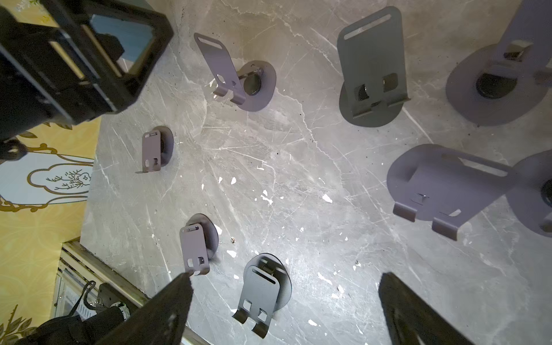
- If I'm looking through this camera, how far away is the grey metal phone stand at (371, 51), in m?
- 0.193 m
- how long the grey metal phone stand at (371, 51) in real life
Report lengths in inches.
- 4.9 in
